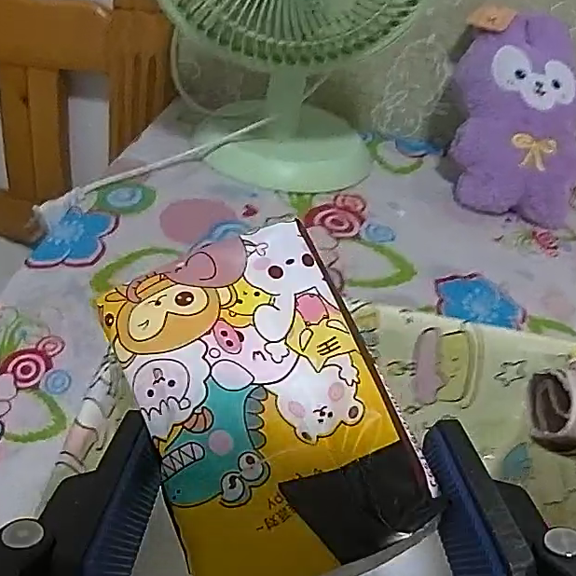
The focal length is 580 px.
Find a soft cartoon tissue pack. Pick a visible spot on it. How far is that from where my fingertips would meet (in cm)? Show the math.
Where the fingertips would meet: pixel (287, 426), depth ~ 13.1 cm
Soft cartoon tissue pack: pixel (265, 401), depth ~ 10.4 cm
Forward = object depth - fingertip depth = 10.4 - 13.1 = -2.7 cm
Right of the fingertips ~ -0.4 cm
Down from the fingertips ~ -1.2 cm
Distance = sqrt(forward**2 + right**2 + down**2) = sqrt((-2.7)**2 + (-0.4)**2 + (-1.2)**2) = 3.0 cm
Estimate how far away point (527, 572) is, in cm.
7.0
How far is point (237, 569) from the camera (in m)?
0.088
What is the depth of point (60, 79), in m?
0.627
